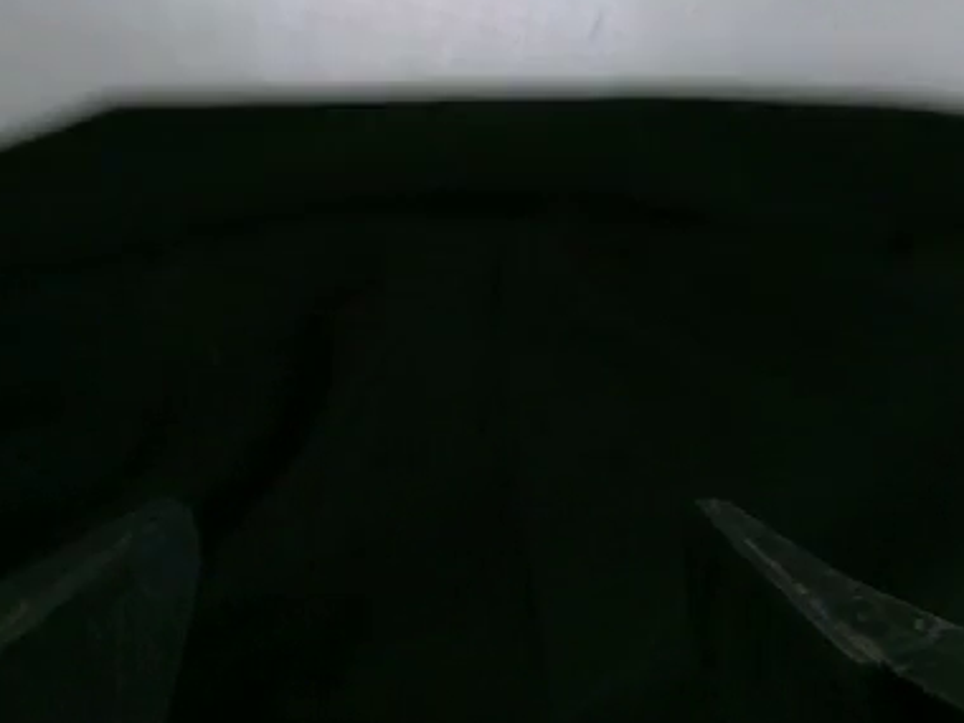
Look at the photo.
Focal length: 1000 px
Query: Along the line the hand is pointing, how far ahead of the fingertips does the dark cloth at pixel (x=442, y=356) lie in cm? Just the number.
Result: 10.1
